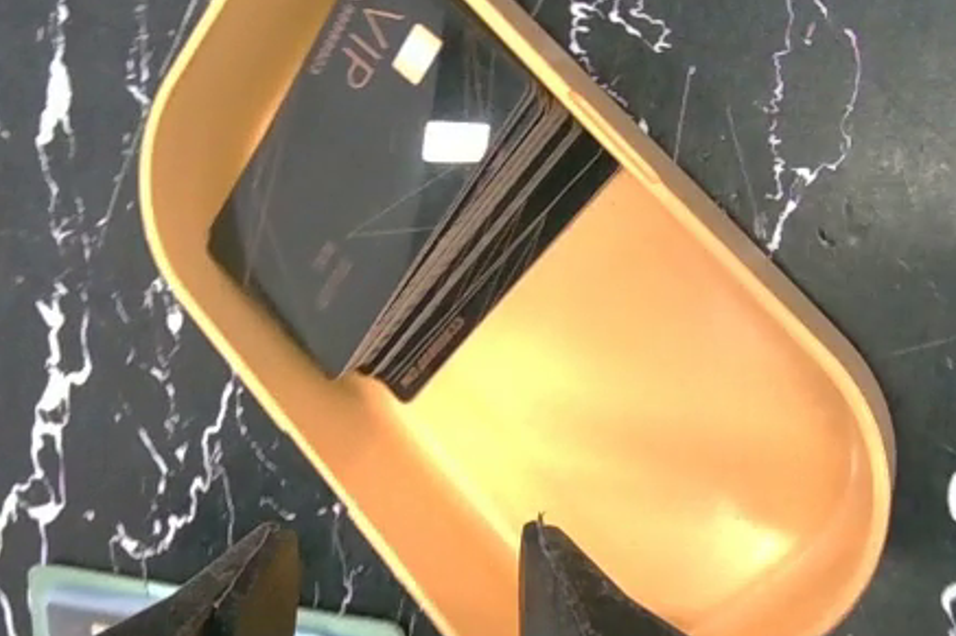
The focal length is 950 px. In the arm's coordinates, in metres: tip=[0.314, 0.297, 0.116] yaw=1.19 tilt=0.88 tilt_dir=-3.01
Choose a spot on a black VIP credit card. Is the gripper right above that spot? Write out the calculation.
Black VIP credit card: at (427, 167)
Where the gripper would land: (616, 459)
Gap right in the image ≈ -0.035 m
Gap up in the image ≈ 0.068 m
Image right, in the arm's axes = (cos(yaw), sin(yaw)) = (cos(1.19), sin(1.19)) = (0.372, 0.928)
Image up, in the arm's axes = (-sin(yaw), cos(yaw)) = (-0.928, 0.372)
Move = gap right · image right + gap up · image up = -0.035 · (0.372, 0.928) + 0.068 · (-0.928, 0.372) = (-0.076, -0.007) m
Target = tip + move = (0.314, 0.297) + (-0.076, -0.007) = (0.238, 0.290) m
Distance to move = √((-0.076)² + (-0.007)²) = 0.076 m
Lined up (within 0.02 m)? 0.076 ≥ 0.02, so no
